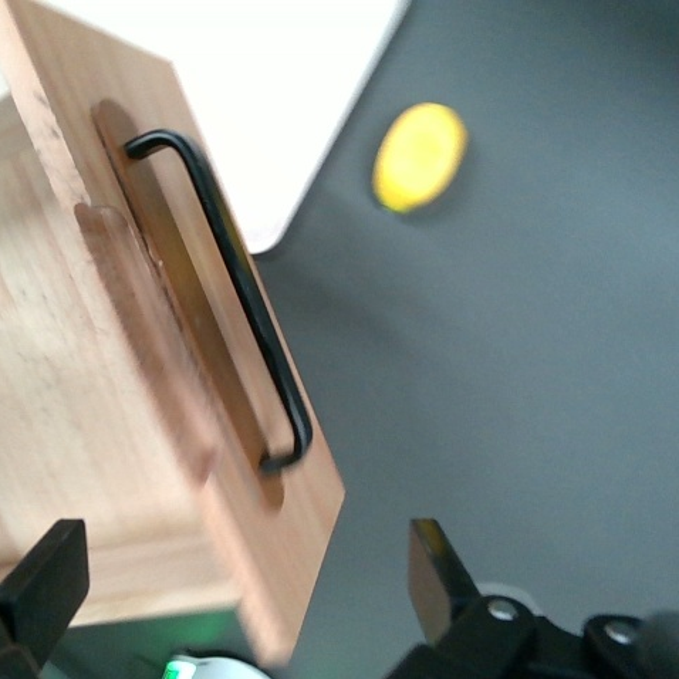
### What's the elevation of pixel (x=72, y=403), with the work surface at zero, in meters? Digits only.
0.244

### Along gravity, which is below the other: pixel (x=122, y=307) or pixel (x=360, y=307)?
pixel (x=360, y=307)

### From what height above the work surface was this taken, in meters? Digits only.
0.494

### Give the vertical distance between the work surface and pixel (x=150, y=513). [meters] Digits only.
0.246

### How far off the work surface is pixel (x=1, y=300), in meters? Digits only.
0.246

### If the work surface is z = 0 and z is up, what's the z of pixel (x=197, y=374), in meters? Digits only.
0.330

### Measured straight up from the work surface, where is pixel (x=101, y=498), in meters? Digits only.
0.245

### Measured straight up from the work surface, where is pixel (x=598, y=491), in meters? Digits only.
0.000

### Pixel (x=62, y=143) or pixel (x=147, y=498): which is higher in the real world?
pixel (x=62, y=143)

